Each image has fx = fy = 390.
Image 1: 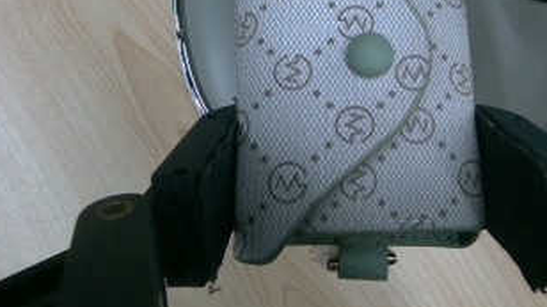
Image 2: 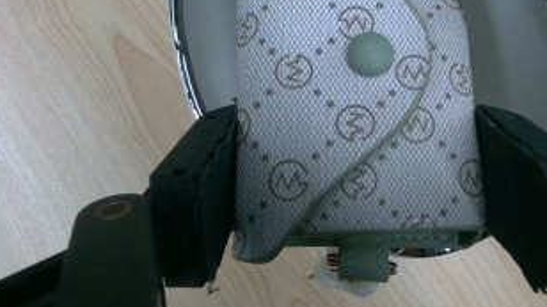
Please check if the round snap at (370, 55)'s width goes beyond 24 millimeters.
No.

